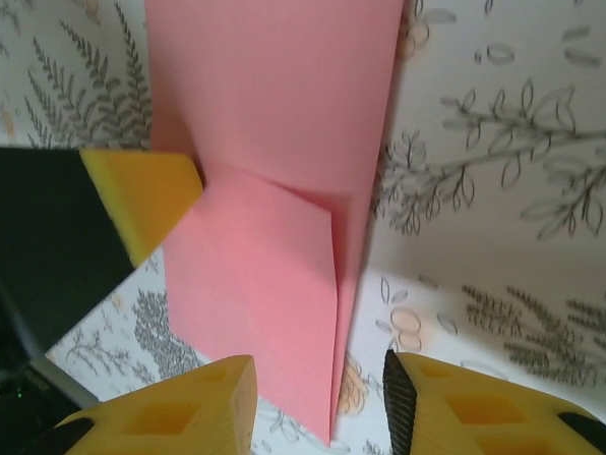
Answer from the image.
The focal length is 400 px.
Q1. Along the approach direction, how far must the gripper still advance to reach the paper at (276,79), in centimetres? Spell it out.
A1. Five centimetres

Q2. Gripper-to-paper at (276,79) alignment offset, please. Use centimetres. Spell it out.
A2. Left one centimetre / up six centimetres

